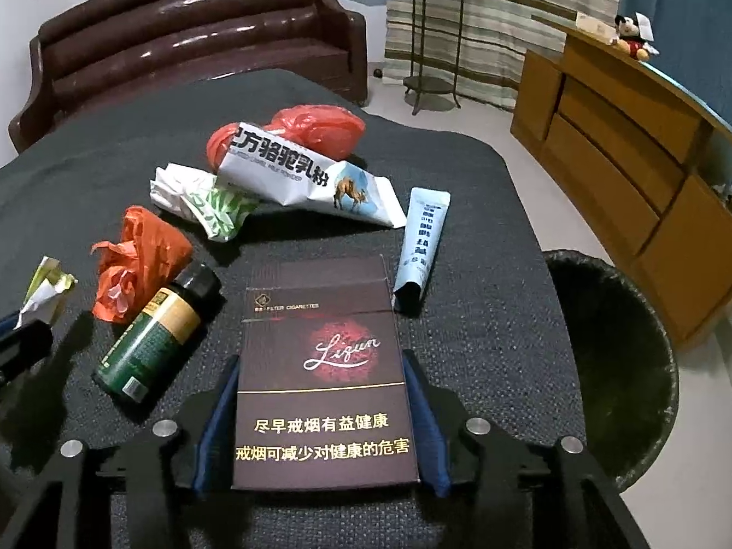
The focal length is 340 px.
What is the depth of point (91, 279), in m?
0.166
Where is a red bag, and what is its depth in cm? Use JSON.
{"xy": [329, 129], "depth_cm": 18.2}
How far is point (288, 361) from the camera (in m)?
0.104
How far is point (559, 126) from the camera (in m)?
1.023
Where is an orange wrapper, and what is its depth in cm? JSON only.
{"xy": [150, 253], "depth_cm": 13.7}
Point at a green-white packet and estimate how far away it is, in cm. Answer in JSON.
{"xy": [192, 193], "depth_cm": 16.6}
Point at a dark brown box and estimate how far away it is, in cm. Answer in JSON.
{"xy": [322, 406], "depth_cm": 9.4}
